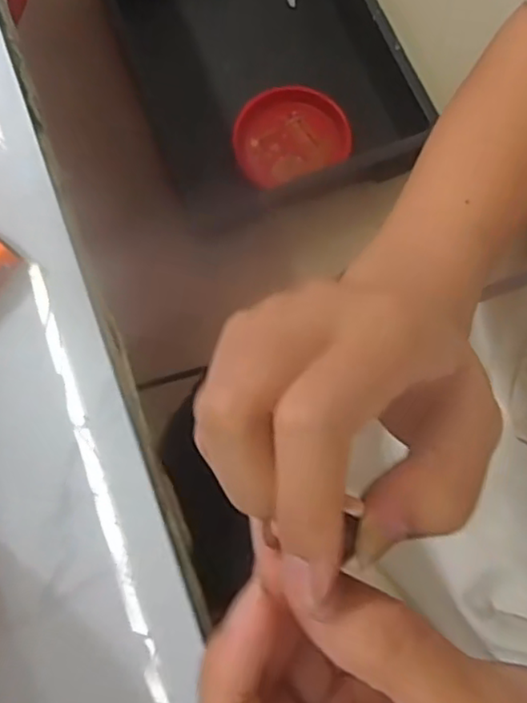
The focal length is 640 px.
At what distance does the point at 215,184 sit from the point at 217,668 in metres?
1.243

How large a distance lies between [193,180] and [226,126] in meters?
0.134

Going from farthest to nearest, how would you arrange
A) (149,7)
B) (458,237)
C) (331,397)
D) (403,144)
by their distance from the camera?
(149,7), (403,144), (458,237), (331,397)

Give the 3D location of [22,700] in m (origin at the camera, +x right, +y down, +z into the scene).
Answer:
(-0.080, 0.113, 0.222)

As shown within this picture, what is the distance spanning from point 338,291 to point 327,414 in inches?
1.66

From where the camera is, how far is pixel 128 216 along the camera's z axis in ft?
4.087

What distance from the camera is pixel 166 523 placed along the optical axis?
9.47 inches

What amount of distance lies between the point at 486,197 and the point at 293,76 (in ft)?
3.703

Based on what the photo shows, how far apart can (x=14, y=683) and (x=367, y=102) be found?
4.019ft

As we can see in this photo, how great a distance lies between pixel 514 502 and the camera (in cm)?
32.1

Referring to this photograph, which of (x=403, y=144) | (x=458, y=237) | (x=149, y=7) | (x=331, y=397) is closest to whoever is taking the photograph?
(x=331, y=397)

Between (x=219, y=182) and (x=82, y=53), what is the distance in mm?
367

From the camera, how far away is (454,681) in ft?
0.500

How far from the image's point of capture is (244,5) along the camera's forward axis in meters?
1.207

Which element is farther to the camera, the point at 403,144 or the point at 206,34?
the point at 206,34

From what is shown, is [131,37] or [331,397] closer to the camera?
[331,397]

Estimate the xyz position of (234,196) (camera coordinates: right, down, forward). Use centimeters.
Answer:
(-6.2, -33.2, 133.2)

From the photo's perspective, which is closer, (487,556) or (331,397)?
(331,397)

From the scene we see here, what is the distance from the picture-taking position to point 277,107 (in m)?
1.101

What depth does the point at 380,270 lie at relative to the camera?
0.779 feet

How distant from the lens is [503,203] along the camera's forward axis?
0.253 metres

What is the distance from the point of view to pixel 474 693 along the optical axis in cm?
15.3

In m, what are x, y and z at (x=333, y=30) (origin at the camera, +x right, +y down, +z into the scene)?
(0.140, -0.639, 1.214)
